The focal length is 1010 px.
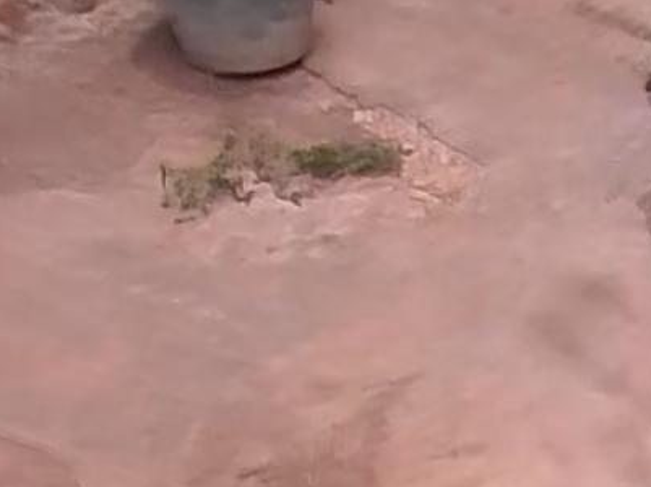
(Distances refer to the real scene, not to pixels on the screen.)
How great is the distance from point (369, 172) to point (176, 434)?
471mm

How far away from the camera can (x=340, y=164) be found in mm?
1269

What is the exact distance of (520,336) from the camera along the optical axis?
1.048m

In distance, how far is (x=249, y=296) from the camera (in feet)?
3.523

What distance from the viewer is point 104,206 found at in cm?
113.9

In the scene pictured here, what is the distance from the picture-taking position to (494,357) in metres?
1.026

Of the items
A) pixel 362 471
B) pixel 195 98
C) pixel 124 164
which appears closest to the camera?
pixel 362 471

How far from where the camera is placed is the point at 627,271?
3.674ft

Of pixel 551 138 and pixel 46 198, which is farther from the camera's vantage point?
pixel 551 138

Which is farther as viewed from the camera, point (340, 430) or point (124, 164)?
point (124, 164)

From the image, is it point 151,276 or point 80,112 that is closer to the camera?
point 151,276

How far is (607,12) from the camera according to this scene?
1.586 meters

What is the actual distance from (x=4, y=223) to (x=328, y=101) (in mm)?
476

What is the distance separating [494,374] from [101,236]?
45.2 cm

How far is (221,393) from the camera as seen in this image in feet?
3.174

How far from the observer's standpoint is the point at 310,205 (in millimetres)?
1205

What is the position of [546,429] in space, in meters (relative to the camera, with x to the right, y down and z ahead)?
(0.214, 0.180, 0.964)

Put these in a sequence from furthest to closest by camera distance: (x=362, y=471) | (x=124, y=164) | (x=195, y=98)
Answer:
(x=195, y=98), (x=124, y=164), (x=362, y=471)

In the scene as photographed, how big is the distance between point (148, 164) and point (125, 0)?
0.390 m

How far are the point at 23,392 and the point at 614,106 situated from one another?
86.8 cm

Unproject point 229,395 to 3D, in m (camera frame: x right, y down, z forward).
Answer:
(-0.092, 0.146, 0.966)

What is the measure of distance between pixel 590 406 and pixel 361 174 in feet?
1.403

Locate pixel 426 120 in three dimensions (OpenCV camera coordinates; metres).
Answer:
(0.133, -0.161, 1.337)
